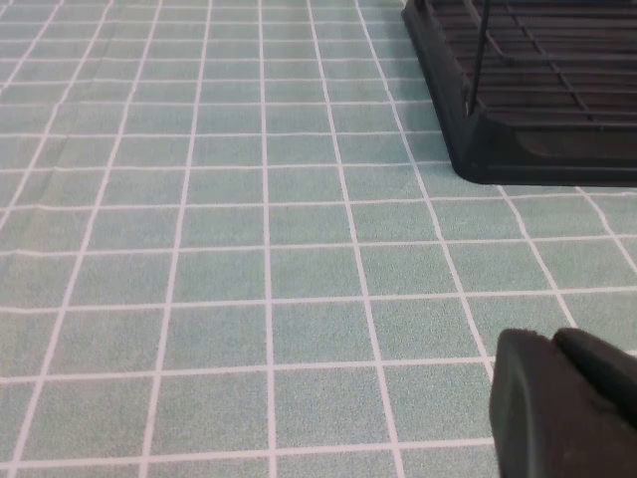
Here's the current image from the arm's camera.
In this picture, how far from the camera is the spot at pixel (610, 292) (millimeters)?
354 millimeters
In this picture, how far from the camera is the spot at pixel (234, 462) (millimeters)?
284 millimeters
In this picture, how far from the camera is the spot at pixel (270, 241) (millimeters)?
408 millimeters
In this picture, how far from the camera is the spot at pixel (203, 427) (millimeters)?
299 millimeters
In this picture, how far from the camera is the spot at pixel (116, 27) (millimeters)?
724 millimeters
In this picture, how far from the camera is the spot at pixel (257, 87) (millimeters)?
591 millimeters
